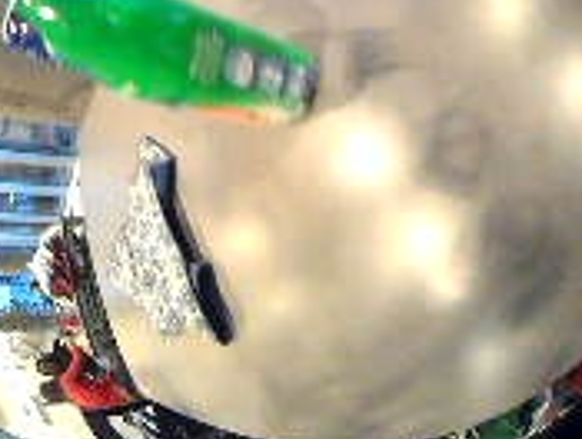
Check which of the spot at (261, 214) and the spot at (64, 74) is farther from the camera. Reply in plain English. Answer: Comparing the spot at (64, 74) and the spot at (261, 214), the more distant object is the spot at (64, 74).
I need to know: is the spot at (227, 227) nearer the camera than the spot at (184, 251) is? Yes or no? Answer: yes
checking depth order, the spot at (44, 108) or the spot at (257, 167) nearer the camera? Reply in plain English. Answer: Of the spot at (44, 108) and the spot at (257, 167), the lower depth value goes to the spot at (257, 167).
